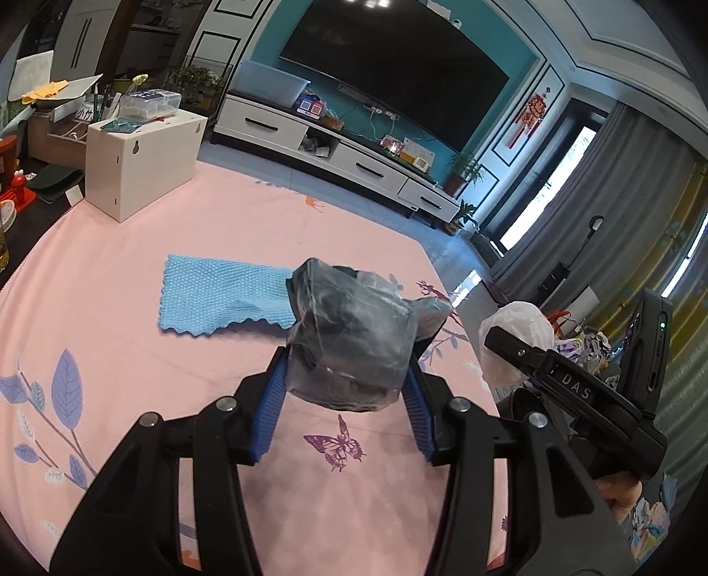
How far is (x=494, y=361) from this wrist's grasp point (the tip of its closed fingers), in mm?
121

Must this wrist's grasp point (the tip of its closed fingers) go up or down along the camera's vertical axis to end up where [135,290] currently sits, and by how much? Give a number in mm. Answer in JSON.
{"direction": "up", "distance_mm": 29}

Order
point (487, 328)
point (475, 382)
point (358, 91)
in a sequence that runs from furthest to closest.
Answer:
point (358, 91), point (475, 382), point (487, 328)

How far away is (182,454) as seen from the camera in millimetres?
59

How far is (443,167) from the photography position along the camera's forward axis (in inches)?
84.74

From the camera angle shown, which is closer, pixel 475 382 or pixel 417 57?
pixel 475 382

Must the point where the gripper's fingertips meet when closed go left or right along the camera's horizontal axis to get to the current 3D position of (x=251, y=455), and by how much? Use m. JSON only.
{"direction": "left", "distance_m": 0.025}

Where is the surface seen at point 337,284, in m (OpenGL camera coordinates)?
(-0.002, 0.000, -0.107)

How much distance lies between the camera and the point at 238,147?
1576 millimetres

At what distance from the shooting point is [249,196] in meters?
0.45

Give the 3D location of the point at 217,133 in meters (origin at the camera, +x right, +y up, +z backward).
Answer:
(-0.835, 1.006, -1.457)

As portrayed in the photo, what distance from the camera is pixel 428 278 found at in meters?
0.56

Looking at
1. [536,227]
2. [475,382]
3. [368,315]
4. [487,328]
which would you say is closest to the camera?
[368,315]

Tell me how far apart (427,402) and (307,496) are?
0.574 feet

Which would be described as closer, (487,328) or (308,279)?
(308,279)

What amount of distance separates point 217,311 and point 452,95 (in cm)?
229.9

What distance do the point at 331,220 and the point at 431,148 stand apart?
1.98 metres

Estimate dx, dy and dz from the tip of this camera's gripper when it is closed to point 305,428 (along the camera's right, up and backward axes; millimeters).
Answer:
(-34, -95, -90)

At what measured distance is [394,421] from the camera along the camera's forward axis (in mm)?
269

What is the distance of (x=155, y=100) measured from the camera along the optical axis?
0.22 m

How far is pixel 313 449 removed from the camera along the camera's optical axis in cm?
20.9

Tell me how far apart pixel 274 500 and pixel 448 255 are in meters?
2.15

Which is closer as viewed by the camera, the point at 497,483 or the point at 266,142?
the point at 497,483

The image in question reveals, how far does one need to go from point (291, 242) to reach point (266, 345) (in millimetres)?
193

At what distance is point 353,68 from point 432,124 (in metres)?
0.77

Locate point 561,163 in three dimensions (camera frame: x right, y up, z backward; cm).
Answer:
(234.1, 130.4, -199.5)

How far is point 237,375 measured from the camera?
0.23 meters
